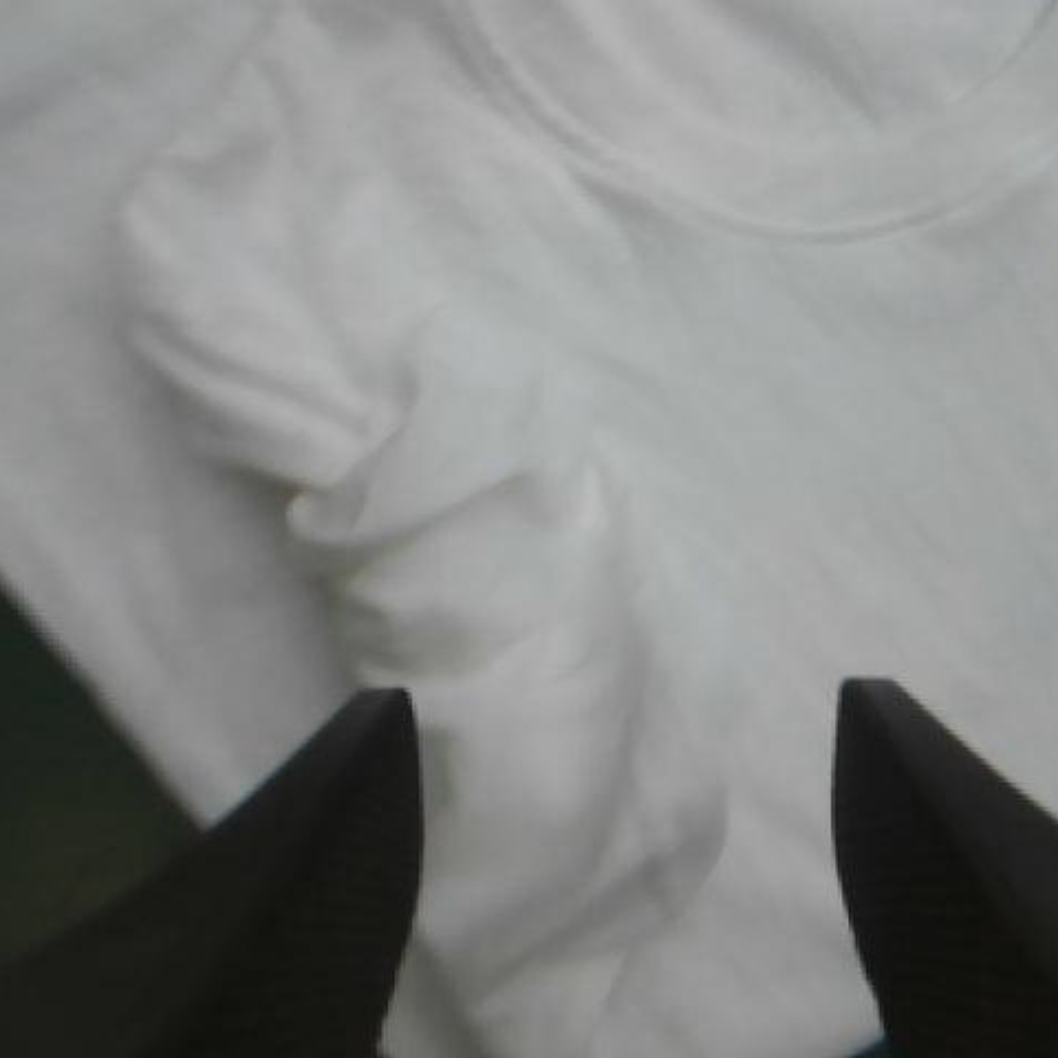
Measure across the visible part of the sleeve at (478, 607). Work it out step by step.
Physical span ≈ 21.8 cm
Endpoints: (229, 86), (639, 943)
Span in the image = √((639 - 229)² + (943 - 86)²) = 950 px
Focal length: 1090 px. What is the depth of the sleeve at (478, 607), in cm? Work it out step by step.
Distance = focal length · physical span / span in the image = 1090 · 21.8 / 950 = 25.0 cm
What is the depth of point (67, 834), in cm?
24.2
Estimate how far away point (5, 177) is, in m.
0.24
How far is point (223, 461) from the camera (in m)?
0.24
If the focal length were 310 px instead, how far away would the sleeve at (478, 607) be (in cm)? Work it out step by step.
Distance = focal length · physical span / span in the image = 310 · 21.8 / 950 = 7.1 cm
